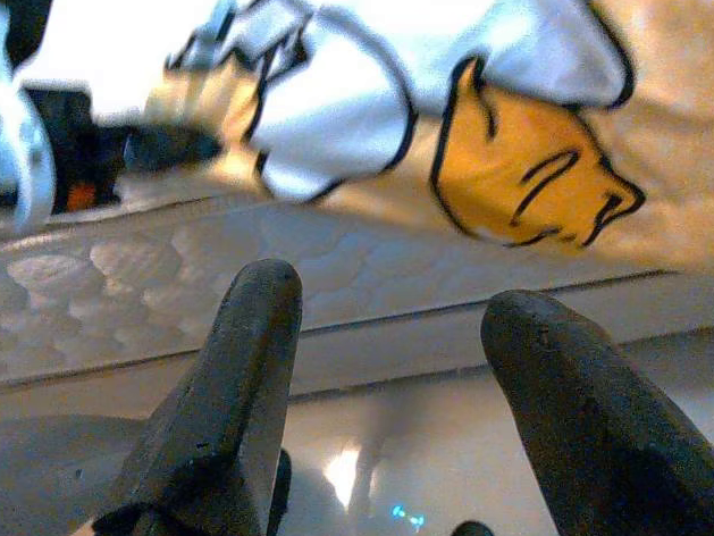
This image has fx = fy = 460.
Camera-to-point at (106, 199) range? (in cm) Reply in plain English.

The camera sees the point at (106, 199) at a depth of 29.0 centimetres.

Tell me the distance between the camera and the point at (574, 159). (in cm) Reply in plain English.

From where the picture was taken, the point at (574, 159) is about 28.0 centimetres away.

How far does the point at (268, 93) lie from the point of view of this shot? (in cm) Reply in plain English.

The point at (268, 93) has a depth from the camera of 25.8 centimetres.

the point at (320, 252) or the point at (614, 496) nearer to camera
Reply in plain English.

Weighing the point at (320, 252) against the point at (614, 496) for camera distance, the nearer is the point at (614, 496).

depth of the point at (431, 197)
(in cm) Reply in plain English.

In camera coordinates, the point at (431, 197) has a depth of 29.5 centimetres.

